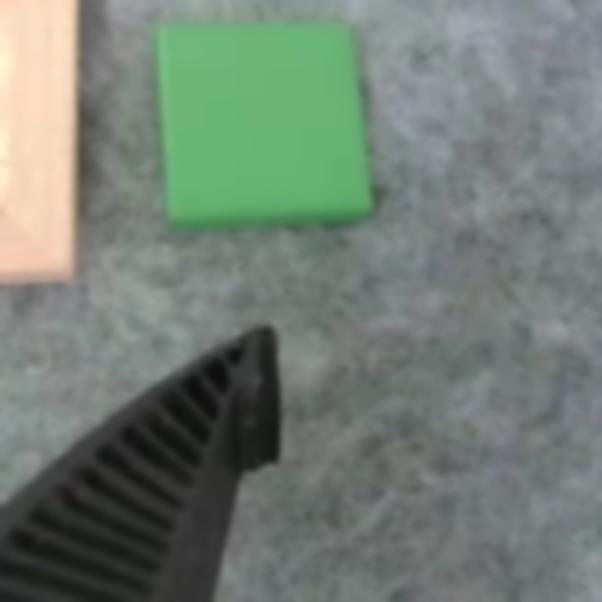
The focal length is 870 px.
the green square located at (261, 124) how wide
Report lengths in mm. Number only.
36
